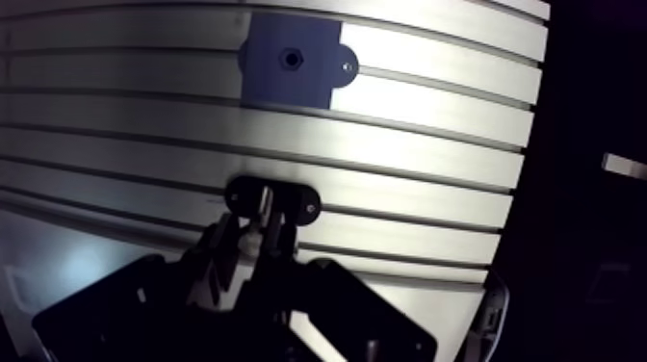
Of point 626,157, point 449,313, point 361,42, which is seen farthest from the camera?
point 626,157

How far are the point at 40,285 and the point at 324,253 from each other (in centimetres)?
45.6

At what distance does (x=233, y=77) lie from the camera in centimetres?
35.6

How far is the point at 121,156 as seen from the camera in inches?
15.27

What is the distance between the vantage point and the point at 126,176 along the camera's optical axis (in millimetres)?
400

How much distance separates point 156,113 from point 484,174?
36.7 cm

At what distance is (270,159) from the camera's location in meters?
0.38

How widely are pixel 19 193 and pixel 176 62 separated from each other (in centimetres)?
33.1

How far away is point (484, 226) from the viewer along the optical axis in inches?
15.97

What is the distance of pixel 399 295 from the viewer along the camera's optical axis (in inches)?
16.51

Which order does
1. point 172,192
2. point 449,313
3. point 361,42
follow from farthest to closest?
point 449,313
point 172,192
point 361,42

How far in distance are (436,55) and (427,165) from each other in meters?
0.12

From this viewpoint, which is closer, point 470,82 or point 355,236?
point 470,82

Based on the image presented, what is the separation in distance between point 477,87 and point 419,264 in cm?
21.2

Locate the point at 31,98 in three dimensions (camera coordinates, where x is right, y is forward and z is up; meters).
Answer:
(-0.381, 0.365, 0.122)

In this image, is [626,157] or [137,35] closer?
[137,35]

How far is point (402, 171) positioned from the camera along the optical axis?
1.280 ft

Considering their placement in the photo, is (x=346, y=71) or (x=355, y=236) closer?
(x=346, y=71)

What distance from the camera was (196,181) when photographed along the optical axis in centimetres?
39.4

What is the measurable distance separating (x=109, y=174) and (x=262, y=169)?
19.8 cm

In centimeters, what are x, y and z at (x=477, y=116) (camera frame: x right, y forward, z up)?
(16.6, 35.9, 7.9)

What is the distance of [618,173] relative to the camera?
131.4 centimetres

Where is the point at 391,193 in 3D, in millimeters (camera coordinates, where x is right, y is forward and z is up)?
(77, 391, -3)
